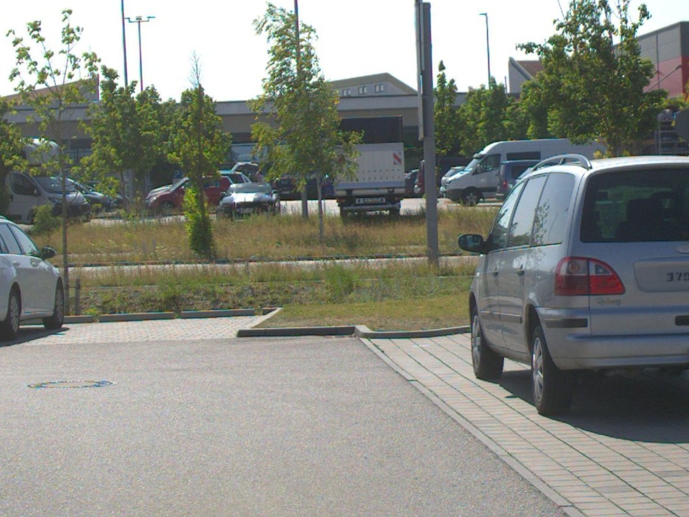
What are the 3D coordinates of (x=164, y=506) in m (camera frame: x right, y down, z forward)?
(-0.88, 1.20, 10.19)

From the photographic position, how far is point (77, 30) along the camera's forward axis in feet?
106

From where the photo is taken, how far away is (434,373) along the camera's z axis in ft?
58.9

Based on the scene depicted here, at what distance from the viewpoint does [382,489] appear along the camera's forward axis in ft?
35.4

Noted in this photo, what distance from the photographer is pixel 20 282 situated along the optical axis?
2382cm

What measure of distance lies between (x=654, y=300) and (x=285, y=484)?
3464mm

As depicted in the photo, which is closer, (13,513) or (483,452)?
(13,513)

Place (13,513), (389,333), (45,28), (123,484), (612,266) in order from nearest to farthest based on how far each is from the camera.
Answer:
1. (13,513)
2. (123,484)
3. (612,266)
4. (389,333)
5. (45,28)

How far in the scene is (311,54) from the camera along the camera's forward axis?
202 feet

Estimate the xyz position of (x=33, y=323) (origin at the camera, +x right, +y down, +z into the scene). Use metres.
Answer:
(-3.62, 0.75, 24.30)

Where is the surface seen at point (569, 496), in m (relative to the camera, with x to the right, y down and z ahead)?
(1.14, 1.20, 10.56)

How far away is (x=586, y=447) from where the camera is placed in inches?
493

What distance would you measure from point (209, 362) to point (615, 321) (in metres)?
6.65

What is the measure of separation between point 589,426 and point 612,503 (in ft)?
10.8

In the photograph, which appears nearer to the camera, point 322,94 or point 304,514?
point 304,514

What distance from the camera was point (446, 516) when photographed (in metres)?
9.81

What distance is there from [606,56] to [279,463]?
2221 centimetres

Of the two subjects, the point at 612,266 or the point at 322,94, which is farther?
the point at 322,94

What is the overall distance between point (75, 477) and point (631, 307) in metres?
4.08

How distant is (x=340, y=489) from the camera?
1075cm

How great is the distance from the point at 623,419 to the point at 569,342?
27.0 inches

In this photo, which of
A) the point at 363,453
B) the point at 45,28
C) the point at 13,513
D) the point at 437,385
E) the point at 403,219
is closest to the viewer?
the point at 13,513

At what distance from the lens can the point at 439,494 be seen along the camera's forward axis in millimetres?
10578
